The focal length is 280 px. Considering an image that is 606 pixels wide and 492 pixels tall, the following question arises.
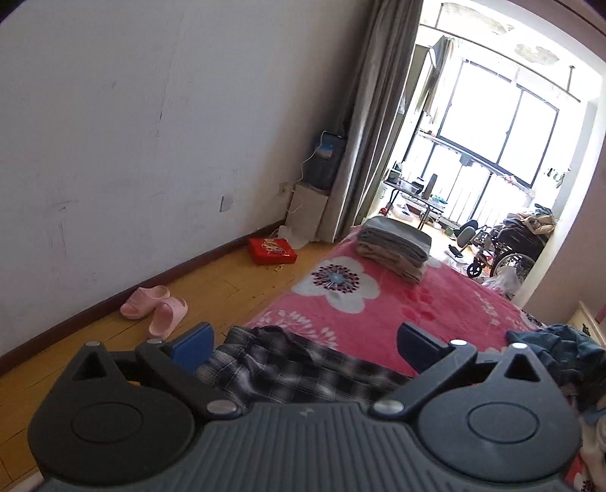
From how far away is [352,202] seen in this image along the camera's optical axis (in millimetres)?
1962

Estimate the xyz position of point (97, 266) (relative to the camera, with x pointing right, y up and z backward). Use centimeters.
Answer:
(-76.2, -2.8, -83.1)

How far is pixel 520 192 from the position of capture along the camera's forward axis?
2.565 meters

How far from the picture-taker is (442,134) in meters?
2.864

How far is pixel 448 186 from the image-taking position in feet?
9.791

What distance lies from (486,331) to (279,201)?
1.421 m

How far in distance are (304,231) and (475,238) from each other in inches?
64.55

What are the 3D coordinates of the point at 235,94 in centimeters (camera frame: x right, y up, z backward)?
(-29.8, 68.5, -101.7)

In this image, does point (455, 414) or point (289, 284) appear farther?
point (289, 284)

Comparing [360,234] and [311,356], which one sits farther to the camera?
[360,234]

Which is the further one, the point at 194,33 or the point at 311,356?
the point at 194,33

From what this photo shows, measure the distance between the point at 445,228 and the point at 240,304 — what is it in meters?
2.757

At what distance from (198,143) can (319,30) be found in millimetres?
943

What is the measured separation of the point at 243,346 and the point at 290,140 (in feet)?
4.590

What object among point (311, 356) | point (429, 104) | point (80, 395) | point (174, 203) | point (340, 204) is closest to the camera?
point (80, 395)

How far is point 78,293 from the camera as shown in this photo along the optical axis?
78.4 cm

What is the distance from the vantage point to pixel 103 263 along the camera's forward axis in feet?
2.801

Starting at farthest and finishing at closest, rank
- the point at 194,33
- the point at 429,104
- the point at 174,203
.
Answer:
the point at 429,104
the point at 174,203
the point at 194,33

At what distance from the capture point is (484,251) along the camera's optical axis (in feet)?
7.445

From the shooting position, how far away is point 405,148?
268.9 cm

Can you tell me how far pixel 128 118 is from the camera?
0.679 metres

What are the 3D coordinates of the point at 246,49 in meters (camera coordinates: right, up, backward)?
(-0.242, 0.851, -0.902)

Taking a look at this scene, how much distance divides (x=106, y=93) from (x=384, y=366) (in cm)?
100.7
